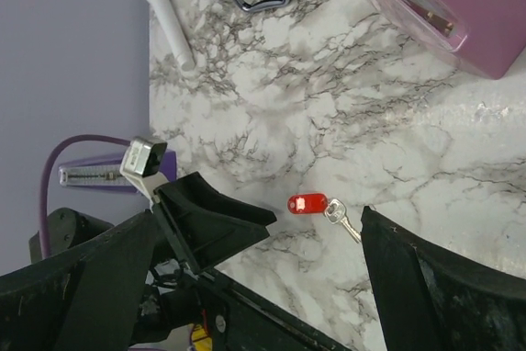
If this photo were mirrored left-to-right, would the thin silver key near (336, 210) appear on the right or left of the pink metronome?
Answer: right
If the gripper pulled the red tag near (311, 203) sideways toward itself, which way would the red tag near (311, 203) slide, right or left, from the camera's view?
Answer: left
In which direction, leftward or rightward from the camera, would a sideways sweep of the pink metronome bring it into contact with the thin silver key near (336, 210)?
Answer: leftward
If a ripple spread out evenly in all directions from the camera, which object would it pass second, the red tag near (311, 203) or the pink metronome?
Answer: the red tag
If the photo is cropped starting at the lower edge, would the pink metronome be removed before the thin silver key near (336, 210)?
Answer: no
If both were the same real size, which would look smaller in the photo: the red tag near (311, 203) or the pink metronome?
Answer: the red tag
